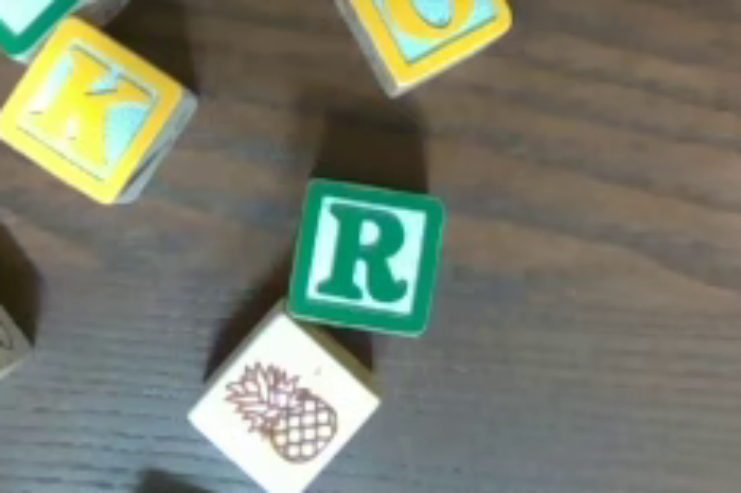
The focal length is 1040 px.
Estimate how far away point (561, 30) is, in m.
0.255
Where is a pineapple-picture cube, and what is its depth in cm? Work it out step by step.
Pixel: (290, 399)
Opposite edges: (232, 461), (339, 343)
Span in the image = √((339 - 232)² + (461 - 343)²) = 159 px
Actual span ≈ 3.3 cm
Distance = focal length × actual span / span in the image = 1040 × 3.3 / 159 = 21.6 cm
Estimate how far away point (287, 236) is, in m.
0.249
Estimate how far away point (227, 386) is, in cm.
21.7
